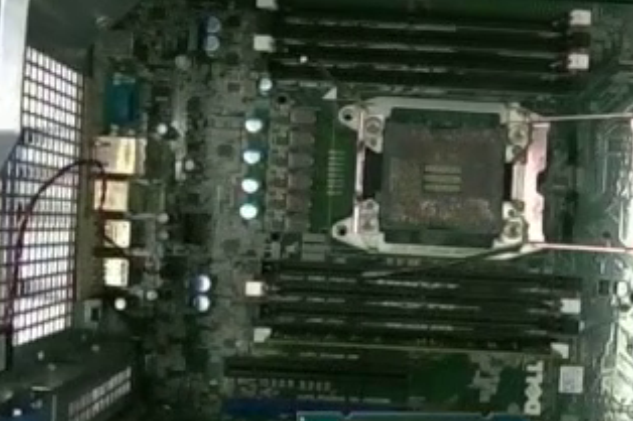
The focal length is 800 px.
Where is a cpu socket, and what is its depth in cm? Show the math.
Pixel: (446, 170)
Endpoints: (356, 174), (537, 182)
Span in the image = √((537 - 356)² + (182 - 174)²) = 181 px
Real span ≈ 8.7 cm
Depth = focal length · real span / span in the image = 800 · 8.7 / 181 = 38.5 cm
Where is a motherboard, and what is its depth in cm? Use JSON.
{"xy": [380, 200], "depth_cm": 38.7}
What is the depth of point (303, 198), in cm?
38.5
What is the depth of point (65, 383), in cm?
29.7
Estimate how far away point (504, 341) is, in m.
0.388
